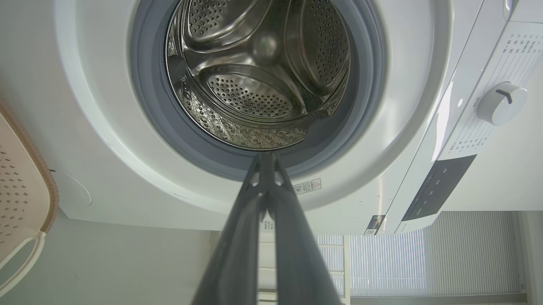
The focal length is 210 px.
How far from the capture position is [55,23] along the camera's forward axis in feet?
0.78

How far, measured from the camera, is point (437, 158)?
1.074 ft

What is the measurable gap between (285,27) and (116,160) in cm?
53.2

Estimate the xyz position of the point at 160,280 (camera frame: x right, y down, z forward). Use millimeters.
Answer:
(-483, 592, 886)

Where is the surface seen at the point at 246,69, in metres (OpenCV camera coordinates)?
(-0.081, -0.246, 0.672)

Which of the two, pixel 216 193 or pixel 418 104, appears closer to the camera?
pixel 418 104

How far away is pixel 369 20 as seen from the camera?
0.24 m

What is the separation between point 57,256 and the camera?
462 millimetres

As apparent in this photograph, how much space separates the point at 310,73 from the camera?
0.65m

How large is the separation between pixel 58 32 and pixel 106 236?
601 millimetres

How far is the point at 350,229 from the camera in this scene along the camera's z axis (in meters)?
0.42

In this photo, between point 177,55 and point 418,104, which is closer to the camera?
point 418,104

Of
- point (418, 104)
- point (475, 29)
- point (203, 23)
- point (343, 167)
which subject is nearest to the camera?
point (475, 29)

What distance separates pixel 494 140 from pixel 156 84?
54.6 cm

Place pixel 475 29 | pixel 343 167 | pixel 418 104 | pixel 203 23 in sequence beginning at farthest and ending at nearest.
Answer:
1. pixel 203 23
2. pixel 343 167
3. pixel 418 104
4. pixel 475 29

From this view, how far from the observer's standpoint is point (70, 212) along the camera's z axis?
1.470 feet

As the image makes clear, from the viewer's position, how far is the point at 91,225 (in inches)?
21.95

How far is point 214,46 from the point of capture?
0.64 m

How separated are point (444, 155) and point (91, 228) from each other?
0.84m

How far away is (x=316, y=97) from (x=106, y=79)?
56.3 cm

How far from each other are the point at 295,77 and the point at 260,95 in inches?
5.19

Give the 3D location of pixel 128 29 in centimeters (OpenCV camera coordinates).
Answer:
(-18.1, -14.7, 25.7)

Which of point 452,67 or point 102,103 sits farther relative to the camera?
point 102,103
